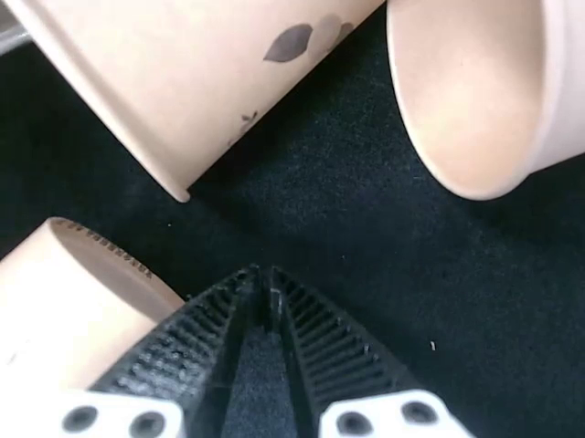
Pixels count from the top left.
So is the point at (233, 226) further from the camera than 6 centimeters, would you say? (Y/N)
Y

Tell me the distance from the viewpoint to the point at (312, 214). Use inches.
about 6.1 inches

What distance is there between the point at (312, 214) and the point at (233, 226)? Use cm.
about 3.0 centimeters

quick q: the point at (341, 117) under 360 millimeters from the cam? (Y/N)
Y

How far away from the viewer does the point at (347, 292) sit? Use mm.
about 152 millimeters

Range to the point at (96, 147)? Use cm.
about 16.3 centimeters

